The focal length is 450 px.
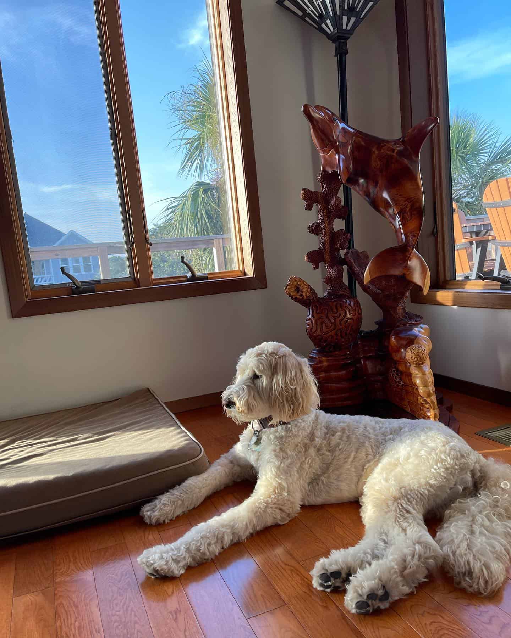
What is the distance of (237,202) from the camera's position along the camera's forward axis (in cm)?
313

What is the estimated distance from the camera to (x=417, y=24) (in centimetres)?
290

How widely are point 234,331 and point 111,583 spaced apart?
1.87 m

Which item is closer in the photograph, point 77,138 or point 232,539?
point 232,539

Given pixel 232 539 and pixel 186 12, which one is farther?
pixel 186 12

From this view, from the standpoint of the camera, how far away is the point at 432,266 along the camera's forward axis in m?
3.04

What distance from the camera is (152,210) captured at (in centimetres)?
299

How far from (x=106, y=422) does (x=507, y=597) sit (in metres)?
1.92

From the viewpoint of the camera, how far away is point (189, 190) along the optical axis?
3.09 meters

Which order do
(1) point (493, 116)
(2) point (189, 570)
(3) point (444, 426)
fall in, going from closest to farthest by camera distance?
(2) point (189, 570) < (3) point (444, 426) < (1) point (493, 116)

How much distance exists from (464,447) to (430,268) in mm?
1820

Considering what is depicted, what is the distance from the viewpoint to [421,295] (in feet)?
10.2

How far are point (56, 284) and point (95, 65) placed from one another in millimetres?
1363

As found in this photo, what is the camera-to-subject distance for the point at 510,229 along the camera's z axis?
8.52 ft

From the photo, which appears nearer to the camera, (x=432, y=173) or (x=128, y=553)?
(x=128, y=553)

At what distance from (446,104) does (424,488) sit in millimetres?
2535

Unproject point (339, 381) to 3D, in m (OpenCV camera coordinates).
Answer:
(0.45, 0.33, 2.39)

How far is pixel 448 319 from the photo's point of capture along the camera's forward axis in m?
2.90

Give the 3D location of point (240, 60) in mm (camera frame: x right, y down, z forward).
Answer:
(-100, -1673, 2924)

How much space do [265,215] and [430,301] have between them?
4.13 ft

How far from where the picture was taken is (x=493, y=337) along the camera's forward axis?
261 centimetres

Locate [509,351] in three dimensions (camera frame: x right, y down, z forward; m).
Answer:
(1.42, 0.18, 2.52)

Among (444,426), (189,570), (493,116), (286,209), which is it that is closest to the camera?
(189,570)
